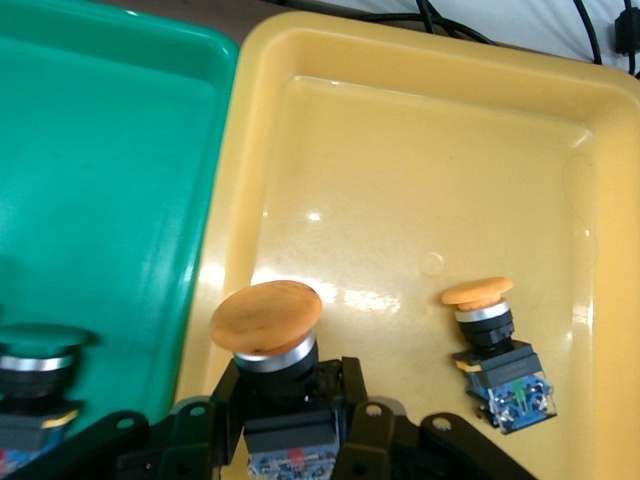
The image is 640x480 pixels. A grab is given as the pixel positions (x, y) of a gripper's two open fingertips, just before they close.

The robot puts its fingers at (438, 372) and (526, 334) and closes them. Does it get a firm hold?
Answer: Yes

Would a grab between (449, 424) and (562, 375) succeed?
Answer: Yes

